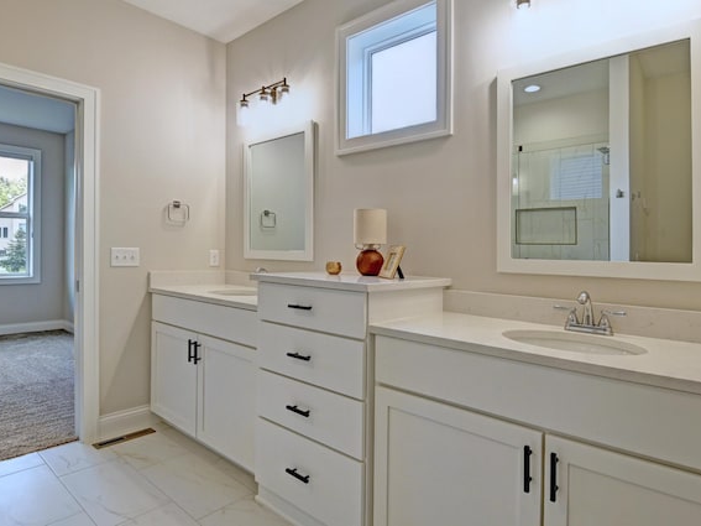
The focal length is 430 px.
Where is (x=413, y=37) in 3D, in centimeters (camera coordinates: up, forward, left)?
(114, 221, -32)

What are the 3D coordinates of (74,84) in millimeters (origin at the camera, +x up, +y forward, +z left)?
(1002, 2423, 1552)

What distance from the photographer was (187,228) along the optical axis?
294cm

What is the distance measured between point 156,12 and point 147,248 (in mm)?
1484

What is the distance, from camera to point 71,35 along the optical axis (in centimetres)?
242

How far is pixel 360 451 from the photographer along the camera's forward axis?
1.53 meters

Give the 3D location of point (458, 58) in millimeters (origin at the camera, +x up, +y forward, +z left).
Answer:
(899, 1925, -473)

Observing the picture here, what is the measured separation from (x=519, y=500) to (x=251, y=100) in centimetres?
270

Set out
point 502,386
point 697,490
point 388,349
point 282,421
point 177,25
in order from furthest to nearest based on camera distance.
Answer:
point 177,25 > point 282,421 > point 388,349 > point 502,386 > point 697,490

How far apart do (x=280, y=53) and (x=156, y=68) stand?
804mm

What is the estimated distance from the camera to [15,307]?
17.6 ft

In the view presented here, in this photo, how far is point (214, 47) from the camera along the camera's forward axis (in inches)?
121

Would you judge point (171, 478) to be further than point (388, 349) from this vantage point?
Yes

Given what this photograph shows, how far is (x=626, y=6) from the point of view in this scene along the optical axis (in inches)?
59.6

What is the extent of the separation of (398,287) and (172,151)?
6.60 feet

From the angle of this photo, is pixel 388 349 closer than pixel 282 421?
Yes

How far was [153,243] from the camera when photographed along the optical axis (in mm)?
2771

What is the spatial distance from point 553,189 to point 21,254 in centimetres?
625

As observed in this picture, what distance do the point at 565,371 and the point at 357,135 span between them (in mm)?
1639

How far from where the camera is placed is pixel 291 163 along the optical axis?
2666 mm

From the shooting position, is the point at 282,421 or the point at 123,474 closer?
the point at 282,421

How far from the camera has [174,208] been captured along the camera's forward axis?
9.40ft

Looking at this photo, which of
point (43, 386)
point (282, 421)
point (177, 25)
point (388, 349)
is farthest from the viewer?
point (43, 386)
